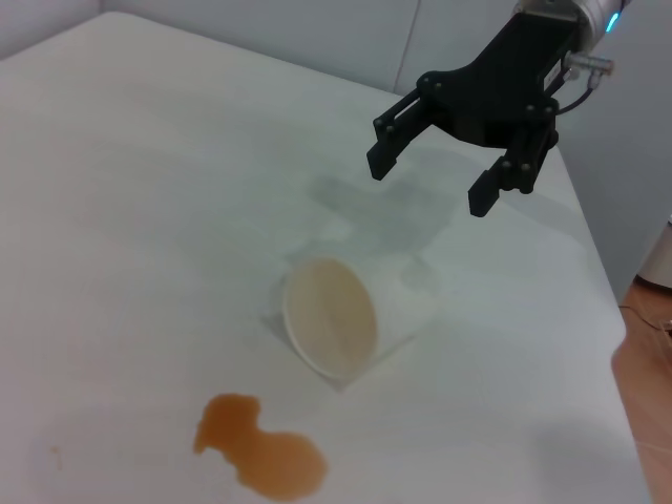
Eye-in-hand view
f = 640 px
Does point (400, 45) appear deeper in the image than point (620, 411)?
yes
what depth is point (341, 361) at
approximately 39.5 cm
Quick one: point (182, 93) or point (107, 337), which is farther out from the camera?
point (182, 93)
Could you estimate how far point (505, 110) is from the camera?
approximately 38.8 cm
